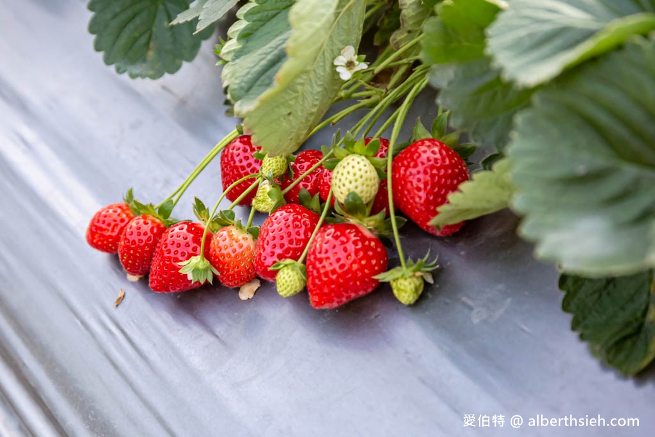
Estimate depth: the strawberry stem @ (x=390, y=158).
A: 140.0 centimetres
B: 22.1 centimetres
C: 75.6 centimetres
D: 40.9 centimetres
D

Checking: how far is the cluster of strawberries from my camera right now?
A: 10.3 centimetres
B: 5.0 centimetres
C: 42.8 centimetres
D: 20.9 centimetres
C

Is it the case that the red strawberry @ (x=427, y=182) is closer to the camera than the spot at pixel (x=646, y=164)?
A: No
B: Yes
A

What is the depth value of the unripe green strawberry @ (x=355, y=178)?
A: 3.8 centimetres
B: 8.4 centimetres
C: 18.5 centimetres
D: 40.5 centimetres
D

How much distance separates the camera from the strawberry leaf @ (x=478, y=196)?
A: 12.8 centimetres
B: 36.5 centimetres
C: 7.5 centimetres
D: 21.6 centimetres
B

